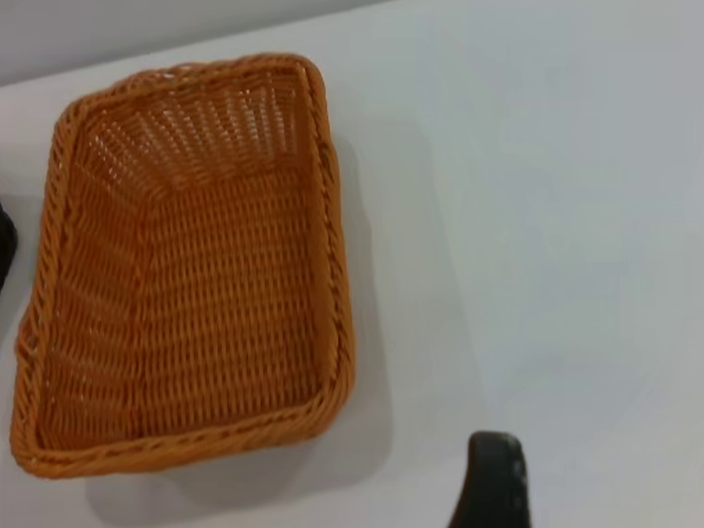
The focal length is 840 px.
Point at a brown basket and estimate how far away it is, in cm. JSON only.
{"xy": [179, 261], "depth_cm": 61.6}
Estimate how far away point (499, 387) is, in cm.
52.3
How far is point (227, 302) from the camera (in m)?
0.589
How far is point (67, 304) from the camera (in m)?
0.539
